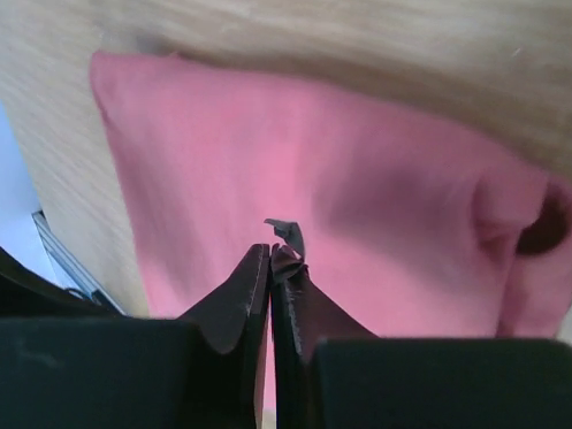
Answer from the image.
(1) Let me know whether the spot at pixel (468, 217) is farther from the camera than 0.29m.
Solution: No.
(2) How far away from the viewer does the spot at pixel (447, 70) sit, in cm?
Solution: 14.3
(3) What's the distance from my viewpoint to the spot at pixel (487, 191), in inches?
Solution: 4.8
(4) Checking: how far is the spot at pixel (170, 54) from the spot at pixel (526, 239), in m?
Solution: 0.200
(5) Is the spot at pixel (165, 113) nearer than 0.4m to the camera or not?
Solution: Yes.
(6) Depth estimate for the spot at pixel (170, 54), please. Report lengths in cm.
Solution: 24.6
